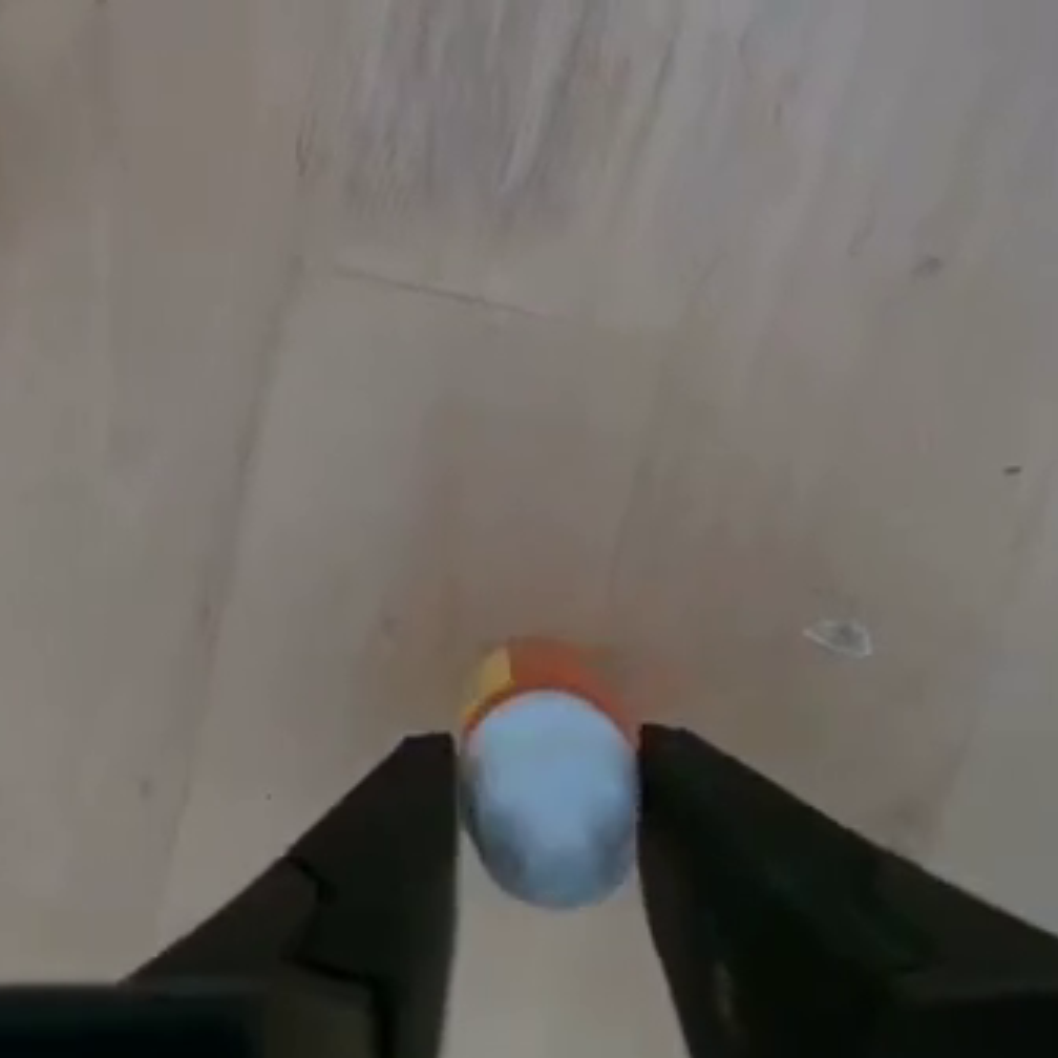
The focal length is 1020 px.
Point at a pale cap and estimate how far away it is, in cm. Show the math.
Location: (549, 826)
Endpoints: (551, 691), (551, 905)
Span in the image = 905 - 691 = 214 px
Physical span ~ 2.0 cm
Distance = focal length * physical span / span in the image = 1020 * 2.0 / 214 = 9.5 cm
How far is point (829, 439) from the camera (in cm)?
12.2
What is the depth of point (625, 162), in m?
0.120
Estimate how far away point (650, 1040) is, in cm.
13.5
